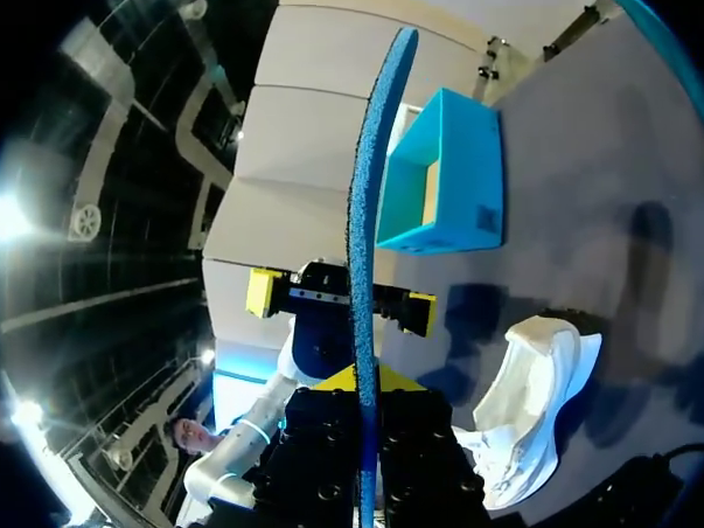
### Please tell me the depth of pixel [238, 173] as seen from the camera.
1.78 metres.

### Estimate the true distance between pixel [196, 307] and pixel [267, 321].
5.40 metres.

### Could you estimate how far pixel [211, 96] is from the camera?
3.78 metres.

